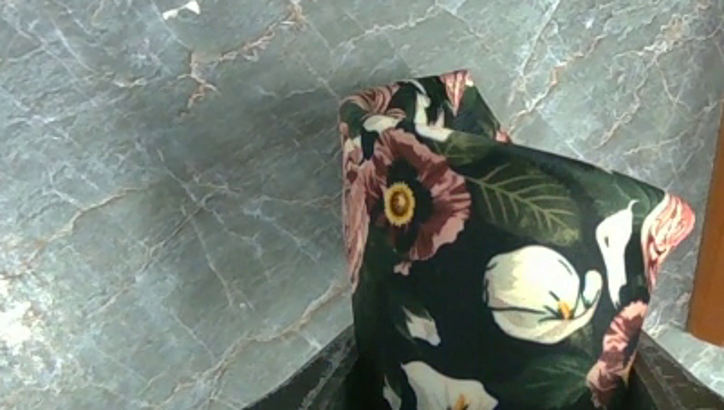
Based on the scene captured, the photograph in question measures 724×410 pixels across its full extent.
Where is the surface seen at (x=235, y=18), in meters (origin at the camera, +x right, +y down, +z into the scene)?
(-0.031, -0.048, 0.212)

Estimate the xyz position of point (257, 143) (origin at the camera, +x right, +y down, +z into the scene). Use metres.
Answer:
(-0.026, -0.016, 0.216)

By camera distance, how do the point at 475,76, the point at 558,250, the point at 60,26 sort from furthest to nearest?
the point at 475,76, the point at 60,26, the point at 558,250

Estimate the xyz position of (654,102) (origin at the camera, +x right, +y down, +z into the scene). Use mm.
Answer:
(96, -34, 245)

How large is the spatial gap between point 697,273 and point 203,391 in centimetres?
16.3

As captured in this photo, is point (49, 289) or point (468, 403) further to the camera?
point (49, 289)

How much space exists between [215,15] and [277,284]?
0.072 meters

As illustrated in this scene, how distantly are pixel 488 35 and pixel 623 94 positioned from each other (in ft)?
0.165

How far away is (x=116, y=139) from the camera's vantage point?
0.207 meters

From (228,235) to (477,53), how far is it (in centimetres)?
8.7

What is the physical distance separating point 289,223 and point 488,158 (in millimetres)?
122

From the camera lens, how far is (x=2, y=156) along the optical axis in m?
0.202

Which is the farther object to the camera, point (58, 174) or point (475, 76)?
point (475, 76)

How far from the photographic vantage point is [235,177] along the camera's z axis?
0.705 feet

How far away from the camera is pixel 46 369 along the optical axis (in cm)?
20.7

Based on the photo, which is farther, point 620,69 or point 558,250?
point 620,69

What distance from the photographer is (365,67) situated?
22.1 centimetres

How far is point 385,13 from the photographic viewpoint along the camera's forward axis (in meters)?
0.221

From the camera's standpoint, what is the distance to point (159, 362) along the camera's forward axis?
214 mm

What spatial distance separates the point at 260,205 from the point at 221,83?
0.033m

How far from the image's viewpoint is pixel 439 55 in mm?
226

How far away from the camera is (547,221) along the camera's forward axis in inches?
3.96

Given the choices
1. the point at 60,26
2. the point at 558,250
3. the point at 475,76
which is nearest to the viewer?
the point at 558,250
